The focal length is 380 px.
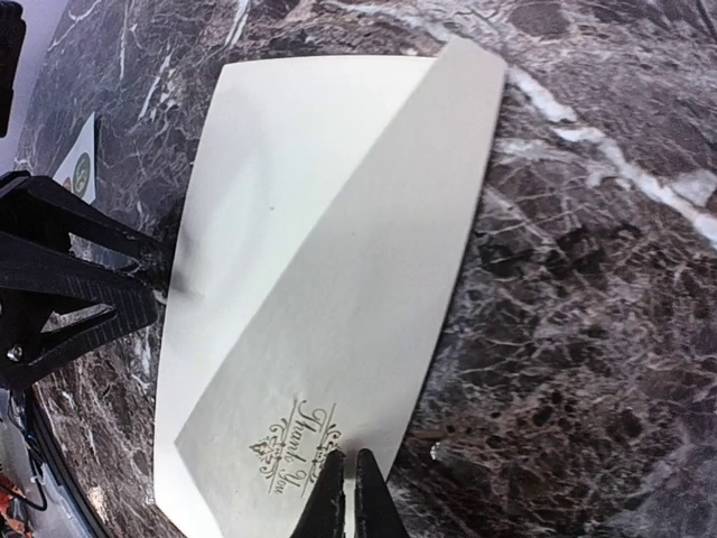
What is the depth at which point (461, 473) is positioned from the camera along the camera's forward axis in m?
0.089

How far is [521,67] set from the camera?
8.3 cm

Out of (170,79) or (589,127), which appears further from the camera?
(170,79)

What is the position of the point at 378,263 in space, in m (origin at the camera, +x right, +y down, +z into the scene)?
(0.008, -0.002, 0.099)

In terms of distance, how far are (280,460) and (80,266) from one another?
0.093 m

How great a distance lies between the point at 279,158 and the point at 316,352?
0.201ft

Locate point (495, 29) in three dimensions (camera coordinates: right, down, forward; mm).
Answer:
(40, -65, 86)

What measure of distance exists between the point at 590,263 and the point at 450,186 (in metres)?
0.039

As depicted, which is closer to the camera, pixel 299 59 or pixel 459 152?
pixel 459 152

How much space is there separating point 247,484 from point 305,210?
10.1 cm

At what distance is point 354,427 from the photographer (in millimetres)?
102

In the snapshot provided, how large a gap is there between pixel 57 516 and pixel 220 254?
450 millimetres

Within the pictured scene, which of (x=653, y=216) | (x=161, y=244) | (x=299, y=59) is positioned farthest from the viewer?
(x=161, y=244)

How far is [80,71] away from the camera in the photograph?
0.817 feet

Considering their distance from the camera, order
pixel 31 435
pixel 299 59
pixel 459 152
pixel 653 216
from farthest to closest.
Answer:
pixel 31 435 → pixel 299 59 → pixel 459 152 → pixel 653 216

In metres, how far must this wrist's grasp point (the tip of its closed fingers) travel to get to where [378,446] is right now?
0.010

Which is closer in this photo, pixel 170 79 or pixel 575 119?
pixel 575 119

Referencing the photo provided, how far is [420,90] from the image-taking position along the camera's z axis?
9.5 centimetres

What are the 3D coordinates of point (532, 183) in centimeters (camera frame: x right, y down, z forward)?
(4.4, -2.1, 8.3)

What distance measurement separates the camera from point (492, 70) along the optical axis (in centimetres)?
8.6

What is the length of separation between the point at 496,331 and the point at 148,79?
0.208 metres

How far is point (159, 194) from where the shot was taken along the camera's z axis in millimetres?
159

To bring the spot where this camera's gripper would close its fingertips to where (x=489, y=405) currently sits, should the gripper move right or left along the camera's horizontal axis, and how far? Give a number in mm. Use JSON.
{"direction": "right", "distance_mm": 34}

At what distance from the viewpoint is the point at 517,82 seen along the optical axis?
8.4 cm

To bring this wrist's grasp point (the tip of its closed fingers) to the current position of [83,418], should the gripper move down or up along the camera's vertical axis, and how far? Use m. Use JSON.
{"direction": "down", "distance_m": 0.055}

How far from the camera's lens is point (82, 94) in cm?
23.6

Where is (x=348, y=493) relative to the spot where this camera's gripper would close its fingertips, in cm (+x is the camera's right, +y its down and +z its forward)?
(0.0, 1.2, 0.4)
